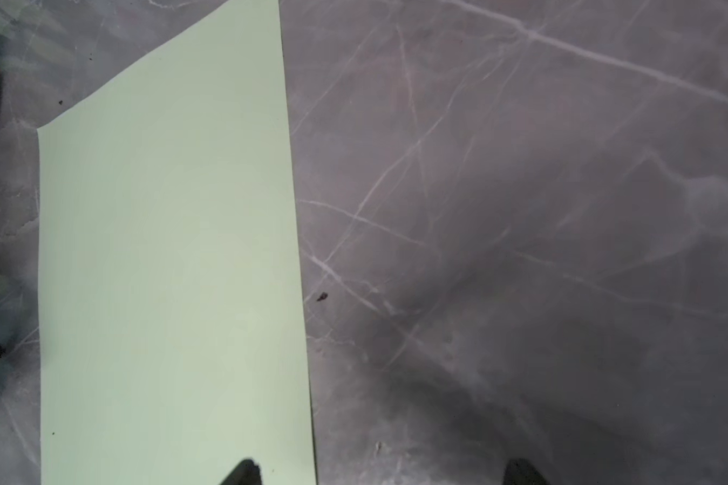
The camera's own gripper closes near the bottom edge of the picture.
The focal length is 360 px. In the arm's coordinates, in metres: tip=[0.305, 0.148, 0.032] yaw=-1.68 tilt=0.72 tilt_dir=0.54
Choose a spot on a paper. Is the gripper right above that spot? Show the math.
Paper: at (174, 325)
Where the gripper would land: (411, 446)
Offset right in the picture ~ -0.118 m
Offset up in the picture ~ 0.033 m
Picture right, in the arm's axes = (cos(yaw), sin(yaw)) = (cos(-1.68), sin(-1.68)) = (-0.109, -0.994)
Picture up, in the arm's axes = (-sin(yaw), cos(yaw)) = (0.994, -0.109)
Move = offset right * picture right + offset up * picture up = -0.118 * (-0.109, -0.994) + 0.033 * (0.994, -0.109) = (0.046, 0.114) m
New position = tip + move = (0.305, 0.148) + (0.046, 0.114) = (0.351, 0.262) m
Length of the move = sqrt(0.046**2 + 0.114**2) = 0.123 m
Lined up (within 0.02 m)? 0.123 >= 0.02, so no
